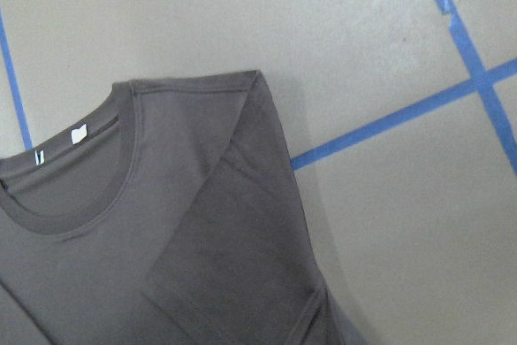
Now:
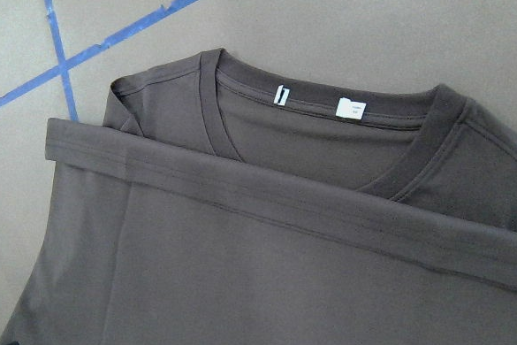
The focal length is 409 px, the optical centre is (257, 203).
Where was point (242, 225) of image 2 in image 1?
out of view
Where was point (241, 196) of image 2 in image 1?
out of view
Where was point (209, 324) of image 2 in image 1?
out of view
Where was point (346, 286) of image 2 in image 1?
out of view
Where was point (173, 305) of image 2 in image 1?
out of view
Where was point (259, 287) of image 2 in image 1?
out of view
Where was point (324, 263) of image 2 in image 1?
out of view
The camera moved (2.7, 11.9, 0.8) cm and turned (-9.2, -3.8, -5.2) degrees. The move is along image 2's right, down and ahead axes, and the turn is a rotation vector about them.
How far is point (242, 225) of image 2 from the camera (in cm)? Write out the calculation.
In image 1: out of view, so can't triangulate
Estimated depth ≈ 33.0 cm
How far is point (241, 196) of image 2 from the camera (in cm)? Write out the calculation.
In image 1: out of view, so can't triangulate
Estimated depth ≈ 32.8 cm
